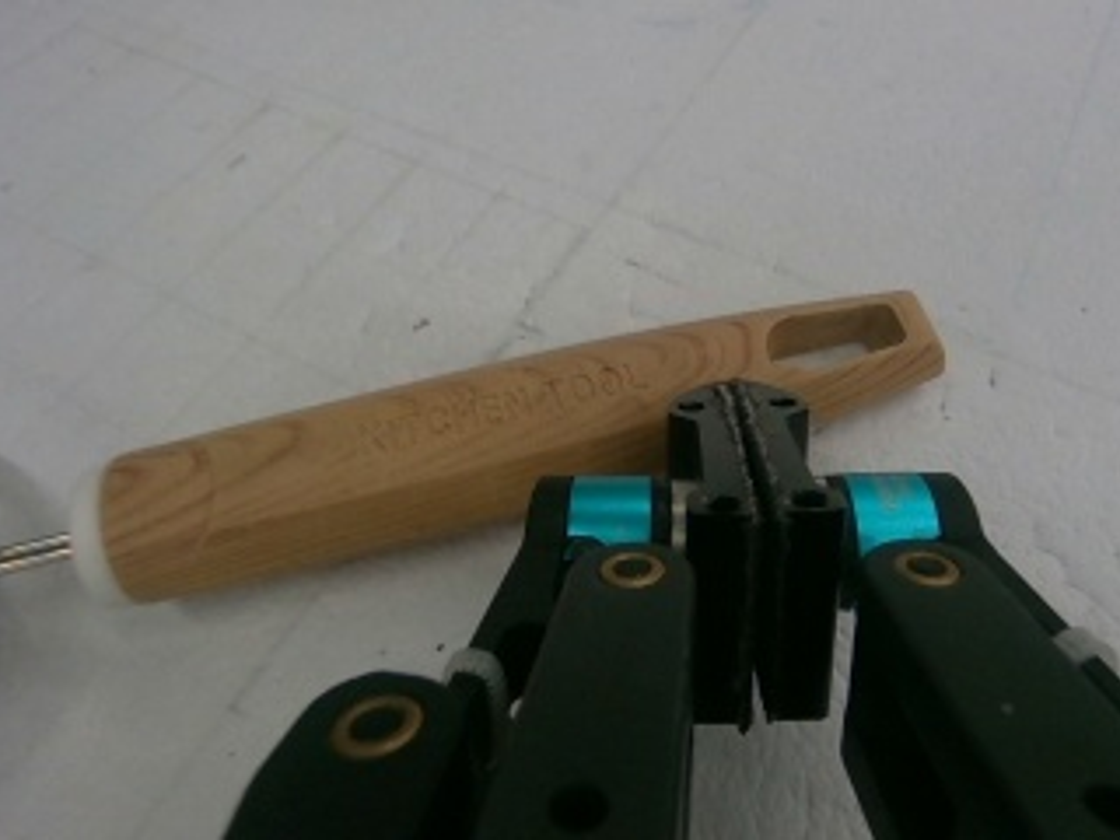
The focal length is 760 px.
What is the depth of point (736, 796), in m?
0.095
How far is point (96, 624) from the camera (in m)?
0.104
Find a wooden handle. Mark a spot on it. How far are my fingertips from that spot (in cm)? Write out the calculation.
Where the fingertips would meet: pixel (710, 463), depth ≈ 11.2 cm
Wooden handle: pixel (509, 435), depth ≈ 10.3 cm
Forward = object depth - fingertip depth = 10.3 - 11.2 = -0.9 cm
Right of the fingertips ≈ -2.8 cm
Down from the fingertips ≈ -0.4 cm
Straight-line distance = sqrt(forward^2 + right^2 + down^2) = sqrt((-0.9)^2 + (-2.8)^2 + (-0.4)^2) = 3.0 cm
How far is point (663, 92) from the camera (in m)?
0.157
